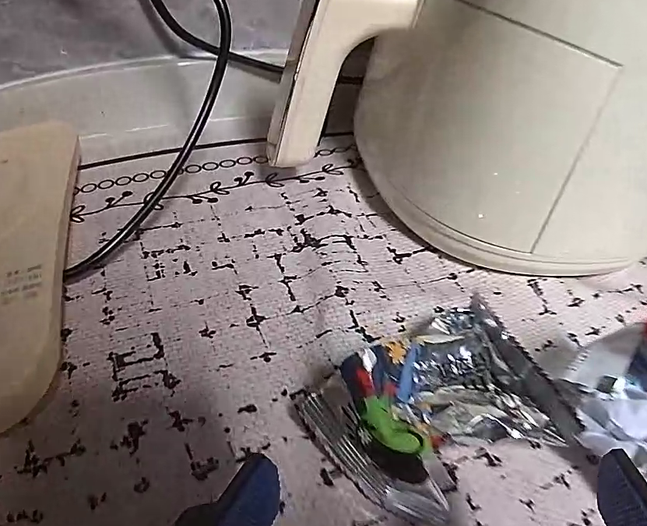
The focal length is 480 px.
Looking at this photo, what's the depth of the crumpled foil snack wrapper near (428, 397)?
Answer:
6.3 inches
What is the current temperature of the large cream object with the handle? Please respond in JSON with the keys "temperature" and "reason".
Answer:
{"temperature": null, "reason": "The temperature of the object cannot be determined from a photograph."}
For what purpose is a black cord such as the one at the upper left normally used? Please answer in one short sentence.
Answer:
Such a cord is normally used to carry electricity to a device.
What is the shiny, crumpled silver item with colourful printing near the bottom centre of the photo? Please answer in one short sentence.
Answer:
It is a crumpled foil wrapper.
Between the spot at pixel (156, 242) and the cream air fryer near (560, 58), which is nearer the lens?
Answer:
the cream air fryer near (560, 58)
